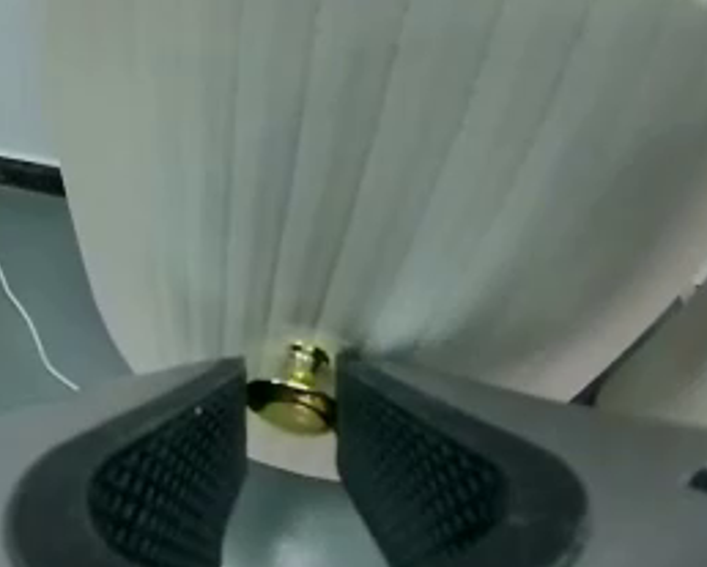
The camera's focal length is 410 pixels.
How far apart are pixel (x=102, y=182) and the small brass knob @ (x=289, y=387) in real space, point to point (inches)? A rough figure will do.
approx 3 inches
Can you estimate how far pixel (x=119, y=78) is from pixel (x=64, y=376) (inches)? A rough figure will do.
Somewhere around 27 inches.
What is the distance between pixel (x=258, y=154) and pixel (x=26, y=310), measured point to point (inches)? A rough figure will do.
Just about 31 inches.
